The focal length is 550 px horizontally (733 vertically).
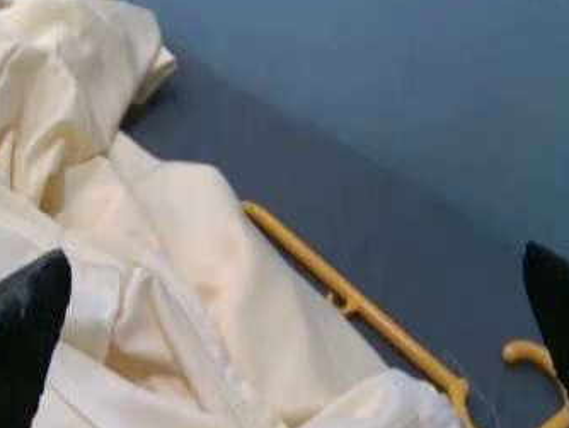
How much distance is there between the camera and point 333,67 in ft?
2.181

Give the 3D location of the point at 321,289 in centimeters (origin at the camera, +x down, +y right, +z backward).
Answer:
(4.4, 2.8, -43.3)

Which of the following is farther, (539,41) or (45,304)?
(539,41)

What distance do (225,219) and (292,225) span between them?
0.371ft

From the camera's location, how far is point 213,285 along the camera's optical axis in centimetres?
34.8

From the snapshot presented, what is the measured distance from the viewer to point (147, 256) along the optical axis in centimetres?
33.8

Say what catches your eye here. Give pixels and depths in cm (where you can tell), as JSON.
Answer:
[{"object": "garment", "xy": [103, 285], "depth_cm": 28.7}, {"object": "hanger", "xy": [392, 328]}]

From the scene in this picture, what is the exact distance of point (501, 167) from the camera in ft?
1.956

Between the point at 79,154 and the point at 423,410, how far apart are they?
30.6 cm

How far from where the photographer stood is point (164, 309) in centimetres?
28.8

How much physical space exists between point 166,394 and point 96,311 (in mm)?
48

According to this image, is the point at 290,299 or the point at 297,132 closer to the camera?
the point at 290,299

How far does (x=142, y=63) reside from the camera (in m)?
0.539

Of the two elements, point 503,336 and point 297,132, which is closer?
point 503,336

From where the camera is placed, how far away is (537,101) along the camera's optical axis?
1.850ft

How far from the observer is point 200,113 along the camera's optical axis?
604mm

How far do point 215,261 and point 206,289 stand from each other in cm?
2.2

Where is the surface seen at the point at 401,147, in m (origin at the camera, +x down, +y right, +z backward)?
(-0.056, 0.131, -0.647)
